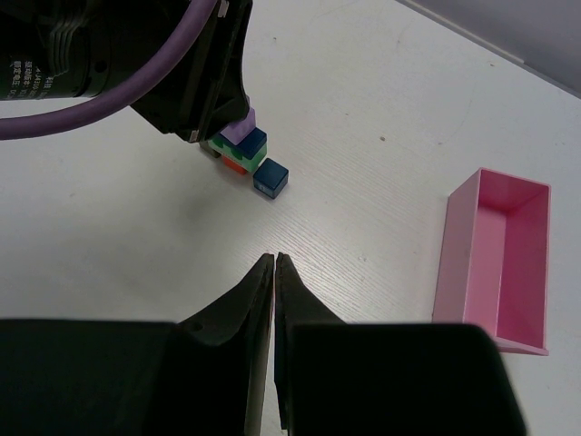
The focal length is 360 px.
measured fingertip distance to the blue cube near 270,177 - 25 cm.
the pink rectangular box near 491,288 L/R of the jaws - Right.
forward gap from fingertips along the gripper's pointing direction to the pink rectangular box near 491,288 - 11 cm.
